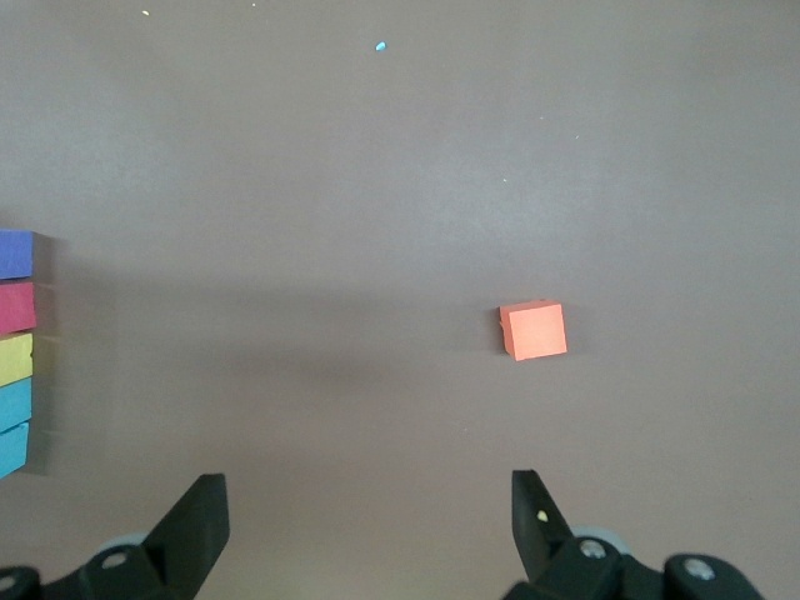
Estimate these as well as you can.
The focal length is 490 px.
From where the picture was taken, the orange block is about 56.5 centimeters away.
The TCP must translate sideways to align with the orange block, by 16.8 centimeters right.
